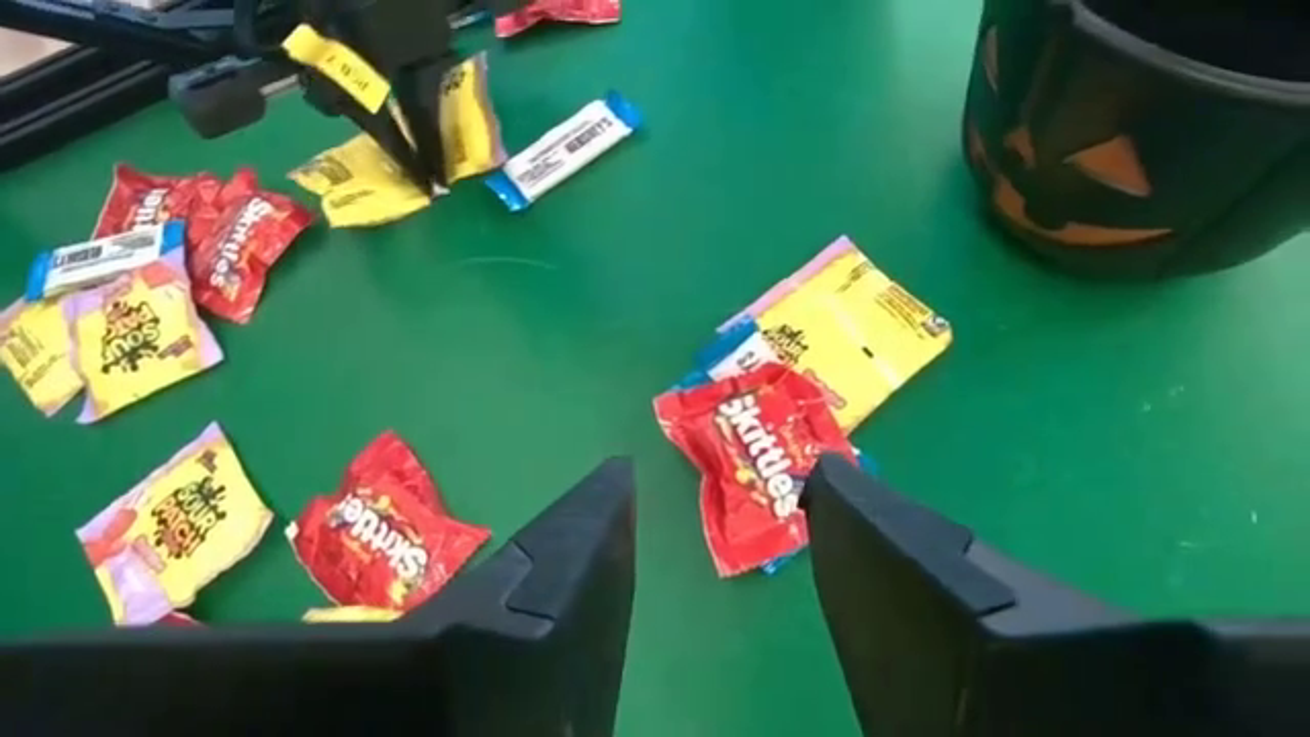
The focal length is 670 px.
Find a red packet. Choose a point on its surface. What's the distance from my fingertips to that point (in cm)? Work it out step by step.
Where the fingertips would meet: pixel (731, 482), depth ≈ 10.9 cm
Red packet: pixel (752, 428), depth ≈ 28.4 cm
Forward = object depth − fingertip depth = 28.4 − 10.9 = 17.5 cm
Right of the fingertips ≈ 2.6 cm
Down from the fingertips ≈ 0.7 cm
Distance = √(forward² + right² + down²) = √(17.5² + 2.6² + 0.7²) = 17.7 cm
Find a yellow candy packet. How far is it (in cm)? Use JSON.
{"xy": [185, 525], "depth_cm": 32.3}
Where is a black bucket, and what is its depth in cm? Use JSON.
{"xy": [1139, 103], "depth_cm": 20.6}
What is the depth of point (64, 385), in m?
0.375
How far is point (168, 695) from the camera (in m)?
0.035
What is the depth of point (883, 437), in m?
0.298
